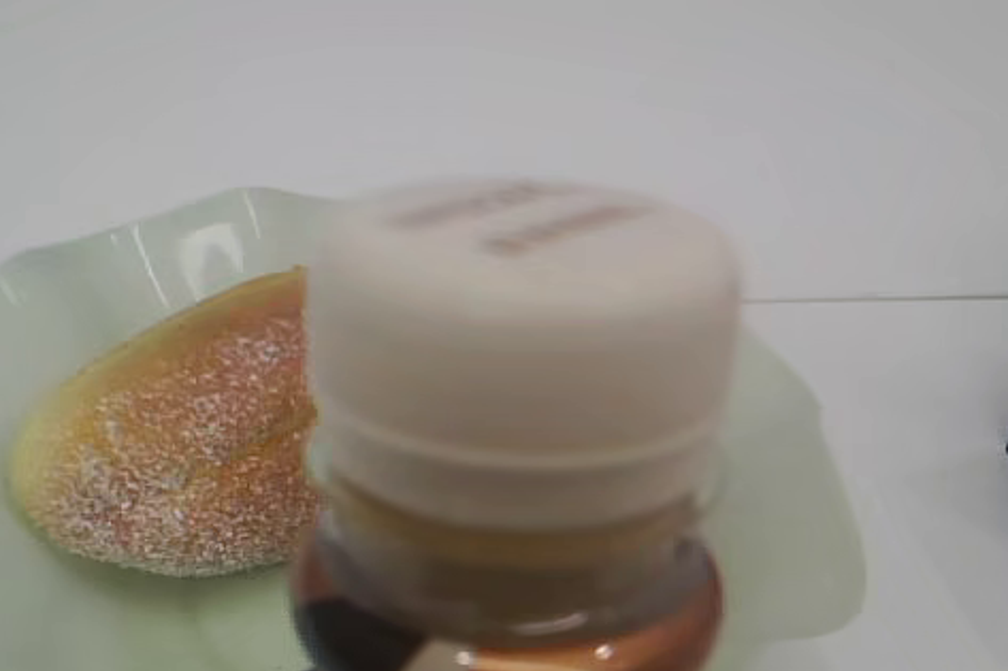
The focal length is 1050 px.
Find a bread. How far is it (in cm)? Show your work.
Location: (158, 463)
Opposite edges: (153, 327), (169, 574)
Apparent size = sqrt((169 - 153)^2 + (574 - 327)^2) = 248 px
Physical size: about 5.8 cm
Distance from the camera = focal length * physical size / apparent size = 1050 * 5.8 / 248 = 24.6 cm
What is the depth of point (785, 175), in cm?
48.3
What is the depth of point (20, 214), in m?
0.40
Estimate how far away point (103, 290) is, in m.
0.28
